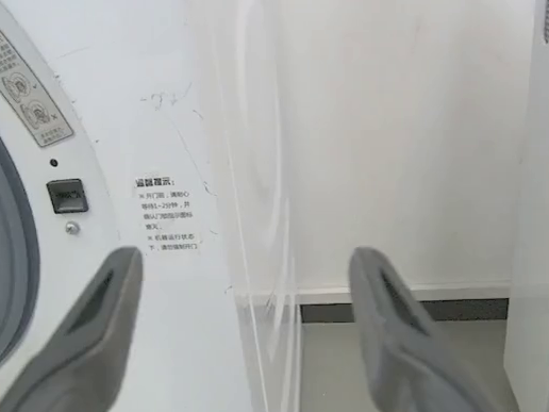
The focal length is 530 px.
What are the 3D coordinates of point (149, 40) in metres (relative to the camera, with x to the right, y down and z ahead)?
(-0.062, -0.082, 0.262)

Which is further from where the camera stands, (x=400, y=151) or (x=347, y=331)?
(x=347, y=331)

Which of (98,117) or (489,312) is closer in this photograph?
(98,117)

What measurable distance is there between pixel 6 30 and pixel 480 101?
2.122 feet

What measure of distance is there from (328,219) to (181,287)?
0.56 metres

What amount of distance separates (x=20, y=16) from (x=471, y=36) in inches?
24.42

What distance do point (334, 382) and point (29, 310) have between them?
57.4cm

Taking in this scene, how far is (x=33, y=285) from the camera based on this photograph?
35.9cm

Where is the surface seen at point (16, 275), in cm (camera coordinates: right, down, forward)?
(-17.9, 4.8, 35.0)

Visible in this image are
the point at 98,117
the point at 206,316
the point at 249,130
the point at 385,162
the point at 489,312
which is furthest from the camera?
the point at 489,312

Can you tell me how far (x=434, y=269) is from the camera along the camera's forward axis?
2.905ft

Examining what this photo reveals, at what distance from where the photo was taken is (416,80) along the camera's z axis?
0.76 meters

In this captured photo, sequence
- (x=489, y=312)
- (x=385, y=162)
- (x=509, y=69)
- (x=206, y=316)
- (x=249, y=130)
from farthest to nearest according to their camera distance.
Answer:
(x=489, y=312) > (x=385, y=162) > (x=509, y=69) > (x=249, y=130) > (x=206, y=316)

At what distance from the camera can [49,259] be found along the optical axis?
0.34m

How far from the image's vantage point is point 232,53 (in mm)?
366

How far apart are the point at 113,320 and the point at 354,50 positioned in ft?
2.34

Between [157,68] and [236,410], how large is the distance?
0.775 ft

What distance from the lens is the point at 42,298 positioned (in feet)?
1.18

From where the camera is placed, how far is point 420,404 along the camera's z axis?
8.0 cm

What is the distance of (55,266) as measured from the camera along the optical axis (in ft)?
1.14

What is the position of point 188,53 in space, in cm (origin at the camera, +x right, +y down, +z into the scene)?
(-4.3, -7.6, 26.4)

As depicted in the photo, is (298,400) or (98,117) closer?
(98,117)

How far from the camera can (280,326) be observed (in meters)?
0.57
